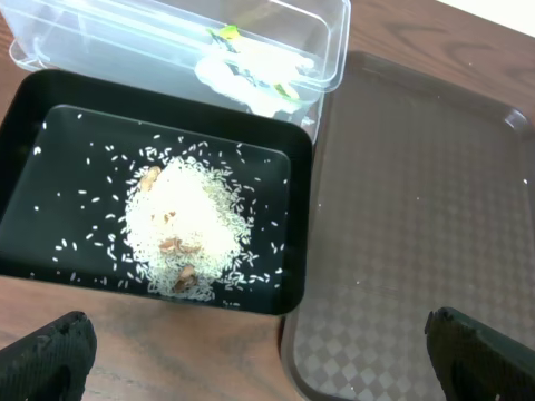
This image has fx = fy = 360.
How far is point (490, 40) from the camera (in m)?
0.56
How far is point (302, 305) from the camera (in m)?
0.34
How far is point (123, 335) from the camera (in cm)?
29.6
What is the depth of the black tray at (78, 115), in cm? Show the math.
Real size: about 18.4 cm
Opposite edges: (121, 291), (150, 93)
Size in pixels = sqrt((150 - 121)^2 + (291 - 93)^2) = 200 px
Depth = focal length * real size / size in pixels = 360 * 18.4 / 200 = 33.1 cm
